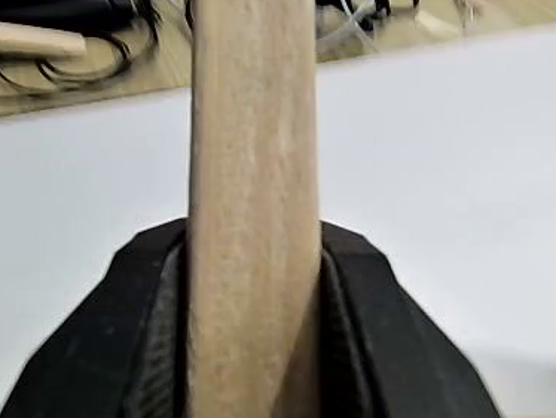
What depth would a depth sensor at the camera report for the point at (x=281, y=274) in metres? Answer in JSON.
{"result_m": 0.077}
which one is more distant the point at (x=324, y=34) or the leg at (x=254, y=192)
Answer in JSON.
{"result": "point at (x=324, y=34)"}
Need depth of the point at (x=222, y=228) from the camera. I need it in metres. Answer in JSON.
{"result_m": 0.079}
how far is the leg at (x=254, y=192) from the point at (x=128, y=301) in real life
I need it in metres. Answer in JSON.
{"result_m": 0.029}
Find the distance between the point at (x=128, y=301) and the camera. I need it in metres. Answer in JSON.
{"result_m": 0.066}
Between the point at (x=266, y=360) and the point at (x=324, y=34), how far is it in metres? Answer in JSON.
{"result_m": 0.447}
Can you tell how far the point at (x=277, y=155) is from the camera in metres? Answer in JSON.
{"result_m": 0.084}
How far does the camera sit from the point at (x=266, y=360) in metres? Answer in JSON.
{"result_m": 0.073}
